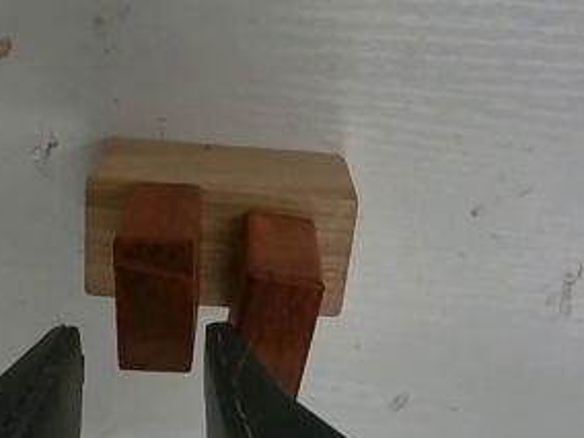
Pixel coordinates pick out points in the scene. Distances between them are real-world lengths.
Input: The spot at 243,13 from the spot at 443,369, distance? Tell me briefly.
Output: roughly 4.4 in
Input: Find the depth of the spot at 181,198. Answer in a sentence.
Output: The depth is 6.5 in.
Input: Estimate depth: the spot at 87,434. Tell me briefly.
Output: About 9.3 in from the camera.
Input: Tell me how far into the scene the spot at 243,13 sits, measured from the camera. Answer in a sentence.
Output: I'd say 7.5 in.
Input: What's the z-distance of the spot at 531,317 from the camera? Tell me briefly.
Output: 8.9 in, roughly.
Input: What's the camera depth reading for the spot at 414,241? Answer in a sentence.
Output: I'd say 8.5 in.
